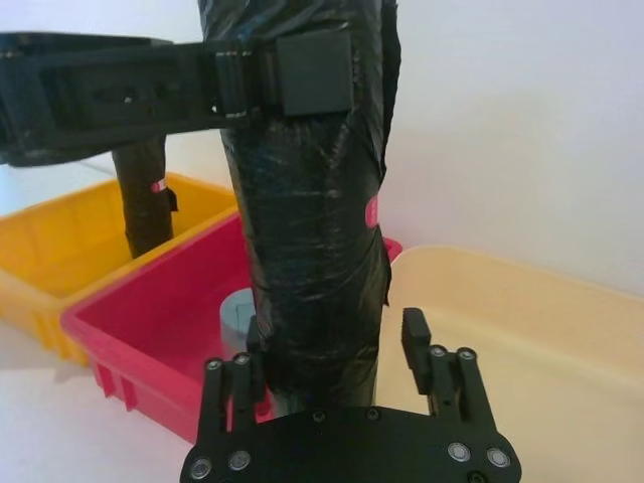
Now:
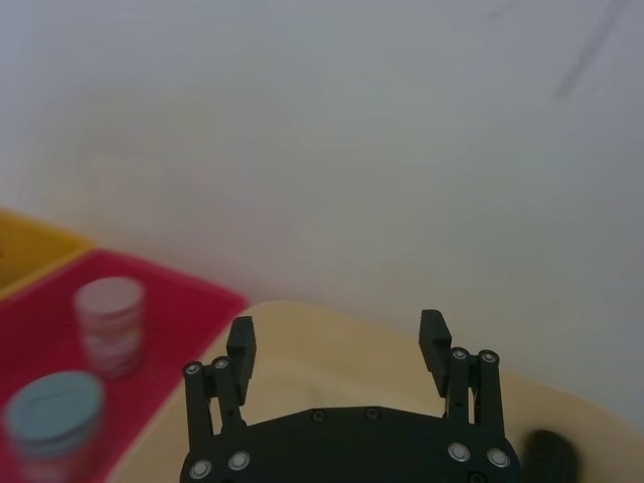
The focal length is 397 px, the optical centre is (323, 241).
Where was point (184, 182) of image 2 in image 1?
hidden
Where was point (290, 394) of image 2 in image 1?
[445, 341]
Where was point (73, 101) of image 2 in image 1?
hidden
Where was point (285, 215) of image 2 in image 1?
[431, 167]
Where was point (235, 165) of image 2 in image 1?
hidden
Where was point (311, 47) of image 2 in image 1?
out of view
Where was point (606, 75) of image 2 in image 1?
out of view
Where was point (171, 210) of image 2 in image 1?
hidden
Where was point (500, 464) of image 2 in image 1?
on the gripper
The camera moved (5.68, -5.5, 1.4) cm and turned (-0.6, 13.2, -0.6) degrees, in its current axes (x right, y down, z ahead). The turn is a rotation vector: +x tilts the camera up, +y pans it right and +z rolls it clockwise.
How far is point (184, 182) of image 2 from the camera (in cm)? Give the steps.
In image 1: hidden, so can't triangulate
Depth by eye ≈ 43.3 cm
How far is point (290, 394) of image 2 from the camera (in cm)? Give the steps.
In image 1: (445, 341)
Lens distortion: small
With the camera's turn undone = (445, 341) rotated by (0.6, -13.2, 0.6) degrees = (349, 333)
Parallax in y = 333 - 394 = -61 px
Pixels from centre = 333 - 241 = 92 px
Depth = (focal length · move down - pixels from centre · move ahead) / parallax = (397 · (-5.5) - 92 · 1.4) / (-61) = (-2183.5 - 128.8) / (-61) = -2312.3 / (-61) = 37.9 cm
